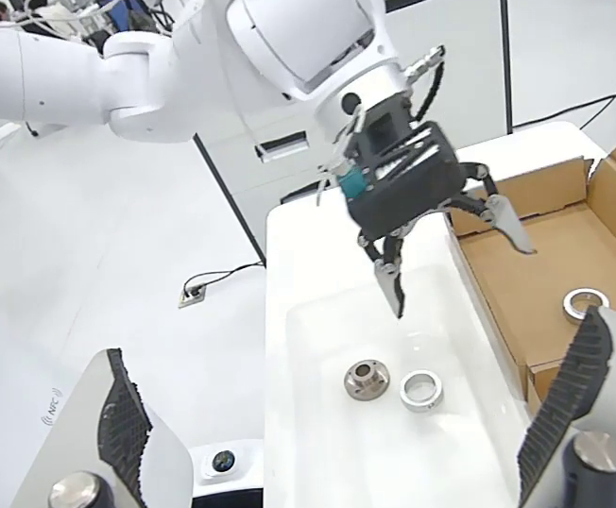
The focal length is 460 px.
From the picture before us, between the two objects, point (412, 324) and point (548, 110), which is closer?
point (412, 324)

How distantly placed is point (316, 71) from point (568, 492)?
335 mm

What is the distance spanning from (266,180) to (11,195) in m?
3.495

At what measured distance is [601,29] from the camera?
262.2cm

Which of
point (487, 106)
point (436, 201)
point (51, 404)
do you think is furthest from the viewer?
point (487, 106)

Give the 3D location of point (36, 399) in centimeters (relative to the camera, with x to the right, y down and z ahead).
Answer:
(-24.9, 13.3, 42.6)

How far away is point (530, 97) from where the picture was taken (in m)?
2.314

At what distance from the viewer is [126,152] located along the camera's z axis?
143.70 inches

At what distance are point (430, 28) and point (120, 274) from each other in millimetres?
1895

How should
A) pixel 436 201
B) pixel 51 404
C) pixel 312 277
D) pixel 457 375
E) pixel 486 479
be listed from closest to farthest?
pixel 436 201 → pixel 486 479 → pixel 51 404 → pixel 457 375 → pixel 312 277

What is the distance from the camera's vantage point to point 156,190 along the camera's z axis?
2.938 metres

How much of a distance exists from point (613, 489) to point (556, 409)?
2.3cm

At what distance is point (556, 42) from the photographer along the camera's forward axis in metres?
2.671

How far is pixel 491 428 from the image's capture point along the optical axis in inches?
17.01

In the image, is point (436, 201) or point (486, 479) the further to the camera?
point (486, 479)

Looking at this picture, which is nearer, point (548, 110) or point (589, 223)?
point (589, 223)

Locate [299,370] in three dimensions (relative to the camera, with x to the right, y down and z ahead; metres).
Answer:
(-0.018, 0.151, 0.586)

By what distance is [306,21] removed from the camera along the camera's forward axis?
339mm

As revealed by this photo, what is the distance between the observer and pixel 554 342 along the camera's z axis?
483 mm

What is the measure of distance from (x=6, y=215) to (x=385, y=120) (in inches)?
156.57

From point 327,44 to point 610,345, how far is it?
31.2cm

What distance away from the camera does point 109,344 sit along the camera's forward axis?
1.961 meters

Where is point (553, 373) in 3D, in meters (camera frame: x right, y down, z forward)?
(0.229, 0.111, 0.396)
